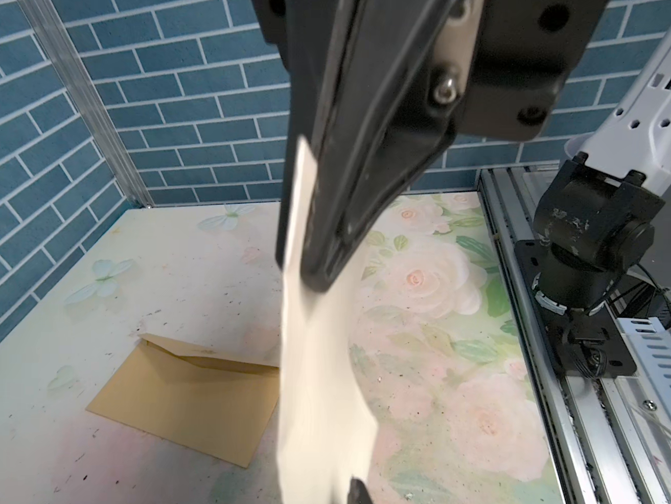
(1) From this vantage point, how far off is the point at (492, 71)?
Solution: ~0.113 m
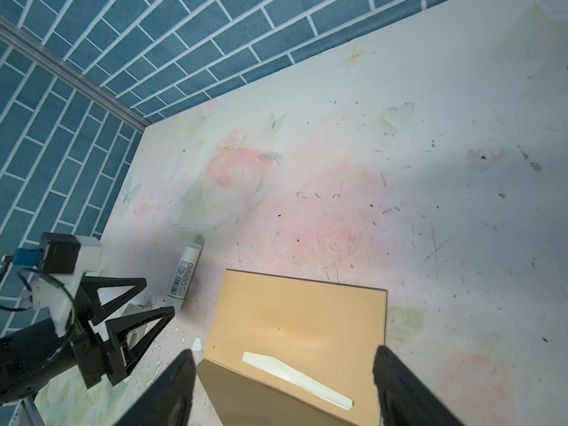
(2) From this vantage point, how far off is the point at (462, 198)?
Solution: ~0.225 m
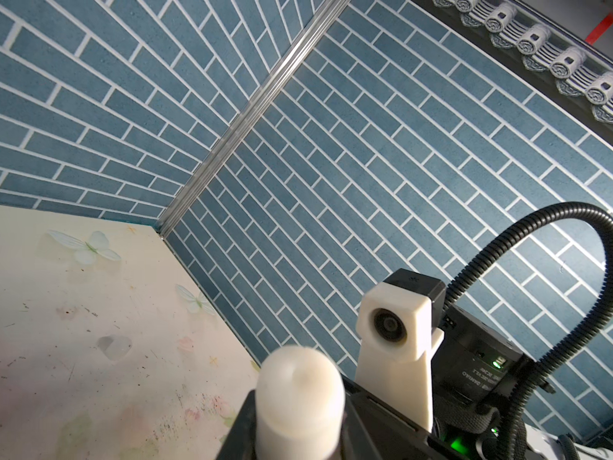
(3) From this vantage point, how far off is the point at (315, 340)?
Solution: ~0.638 m
